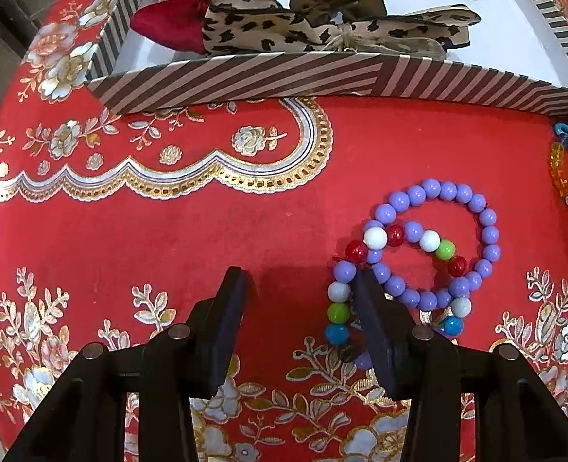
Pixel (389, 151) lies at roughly fourteen centimetres from the camera.
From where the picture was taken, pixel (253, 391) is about twelve centimetres away.
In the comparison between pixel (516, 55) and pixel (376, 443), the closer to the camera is pixel (376, 443).
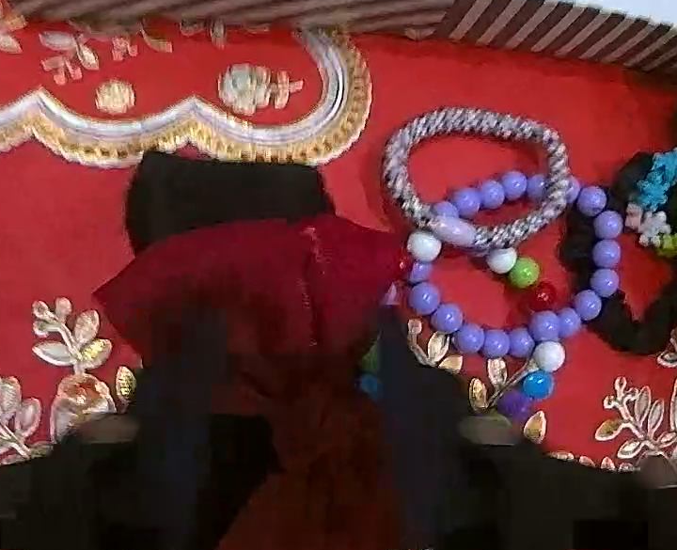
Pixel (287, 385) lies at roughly twelve centimetres from the camera.
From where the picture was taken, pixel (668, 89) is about twenty-one centimetres away.
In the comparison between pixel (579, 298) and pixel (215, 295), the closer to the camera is pixel (215, 295).
